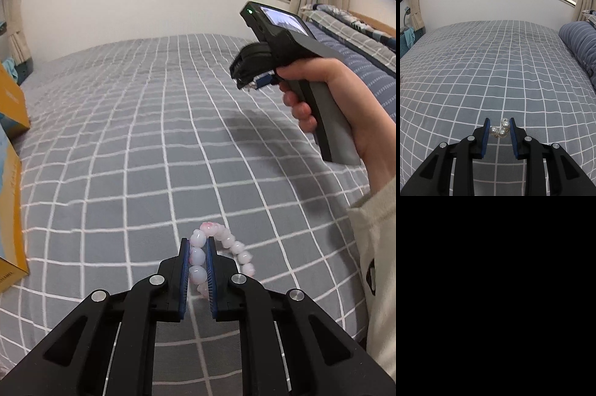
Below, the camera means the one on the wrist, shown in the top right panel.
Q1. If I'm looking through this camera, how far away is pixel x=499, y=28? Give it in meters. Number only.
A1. 0.536

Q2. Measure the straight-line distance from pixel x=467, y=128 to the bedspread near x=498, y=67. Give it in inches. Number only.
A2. 8.4

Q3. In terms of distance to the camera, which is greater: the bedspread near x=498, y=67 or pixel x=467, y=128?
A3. bedspread near x=498, y=67

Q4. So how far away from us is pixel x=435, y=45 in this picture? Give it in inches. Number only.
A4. 19.1

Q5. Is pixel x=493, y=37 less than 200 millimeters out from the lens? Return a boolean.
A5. false

